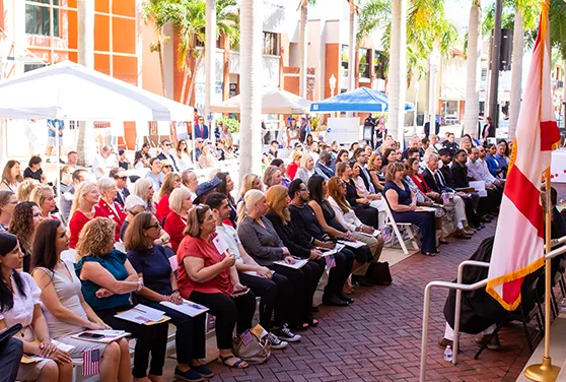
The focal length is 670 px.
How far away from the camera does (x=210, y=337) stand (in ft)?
23.7

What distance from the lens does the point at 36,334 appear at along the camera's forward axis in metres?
5.06

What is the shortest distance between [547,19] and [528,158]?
4.01ft

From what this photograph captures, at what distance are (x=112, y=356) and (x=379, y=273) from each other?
517 cm

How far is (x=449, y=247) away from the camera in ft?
40.2

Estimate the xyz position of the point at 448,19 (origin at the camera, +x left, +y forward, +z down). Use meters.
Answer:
(-11.87, 48.00, -12.23)

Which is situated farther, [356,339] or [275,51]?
[275,51]

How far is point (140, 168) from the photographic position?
45.9ft

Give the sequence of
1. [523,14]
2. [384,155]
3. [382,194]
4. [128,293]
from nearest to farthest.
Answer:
[128,293] < [382,194] < [384,155] < [523,14]

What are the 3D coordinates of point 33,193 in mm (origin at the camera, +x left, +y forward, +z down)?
(2848, 7730, 29)

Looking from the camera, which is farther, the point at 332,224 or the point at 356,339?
the point at 332,224

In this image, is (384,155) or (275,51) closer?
(384,155)

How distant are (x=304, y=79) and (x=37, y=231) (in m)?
36.8

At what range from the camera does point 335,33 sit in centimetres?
5443

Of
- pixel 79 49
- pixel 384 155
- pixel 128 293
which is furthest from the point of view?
pixel 79 49

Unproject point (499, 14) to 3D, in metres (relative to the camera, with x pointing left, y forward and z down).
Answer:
(-7.22, 22.34, -5.86)

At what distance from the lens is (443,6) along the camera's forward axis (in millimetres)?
25834

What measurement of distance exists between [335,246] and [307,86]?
152ft

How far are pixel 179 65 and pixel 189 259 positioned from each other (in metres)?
33.5

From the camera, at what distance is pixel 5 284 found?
4.94 metres

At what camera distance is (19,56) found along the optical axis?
1039 inches

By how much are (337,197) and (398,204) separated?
6.13 feet

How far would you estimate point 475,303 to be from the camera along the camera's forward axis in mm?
6611
